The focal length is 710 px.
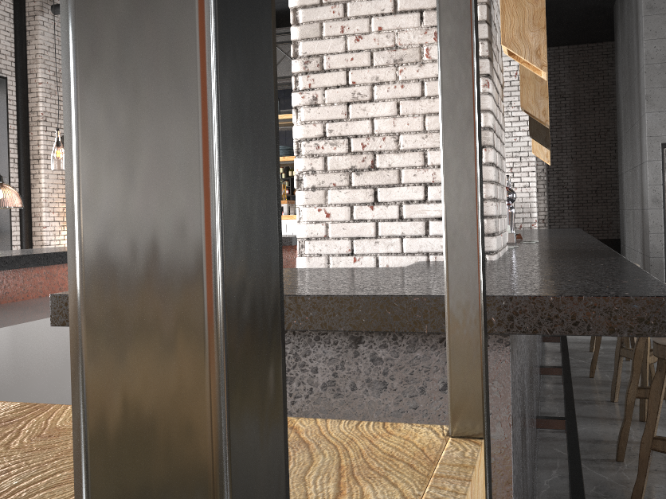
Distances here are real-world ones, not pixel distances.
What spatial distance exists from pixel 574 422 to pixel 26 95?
9260 millimetres

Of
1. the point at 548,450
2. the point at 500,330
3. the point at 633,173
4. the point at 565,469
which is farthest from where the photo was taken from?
the point at 633,173

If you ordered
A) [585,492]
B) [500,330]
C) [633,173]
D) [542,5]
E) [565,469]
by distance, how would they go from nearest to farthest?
[500,330]
[542,5]
[585,492]
[565,469]
[633,173]

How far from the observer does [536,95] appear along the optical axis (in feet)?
10.7

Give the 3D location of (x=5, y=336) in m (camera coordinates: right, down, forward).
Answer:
(-1.67, 0.44, 3.66)

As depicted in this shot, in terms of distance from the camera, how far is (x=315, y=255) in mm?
2931

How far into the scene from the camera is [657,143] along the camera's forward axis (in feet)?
29.4

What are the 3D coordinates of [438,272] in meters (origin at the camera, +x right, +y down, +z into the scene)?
(0.33, 0.07, 2.23)

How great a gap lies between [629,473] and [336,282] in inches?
87.2

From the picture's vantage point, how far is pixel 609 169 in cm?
1557

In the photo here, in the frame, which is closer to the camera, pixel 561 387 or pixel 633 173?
pixel 561 387

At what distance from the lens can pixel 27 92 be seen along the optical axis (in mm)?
10151

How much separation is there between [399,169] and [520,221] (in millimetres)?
7054

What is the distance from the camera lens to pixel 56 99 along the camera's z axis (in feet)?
34.1

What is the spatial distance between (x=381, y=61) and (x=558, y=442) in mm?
2339

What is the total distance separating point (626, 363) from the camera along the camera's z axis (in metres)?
5.77

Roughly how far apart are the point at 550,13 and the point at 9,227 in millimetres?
10055

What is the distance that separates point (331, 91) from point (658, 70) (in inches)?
296

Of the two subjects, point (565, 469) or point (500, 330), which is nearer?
point (500, 330)

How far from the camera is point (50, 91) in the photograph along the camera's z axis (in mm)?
10266

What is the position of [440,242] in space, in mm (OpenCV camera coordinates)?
(425, -29, 2768)

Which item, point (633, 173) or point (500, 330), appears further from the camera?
point (633, 173)

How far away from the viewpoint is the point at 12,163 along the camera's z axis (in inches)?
395
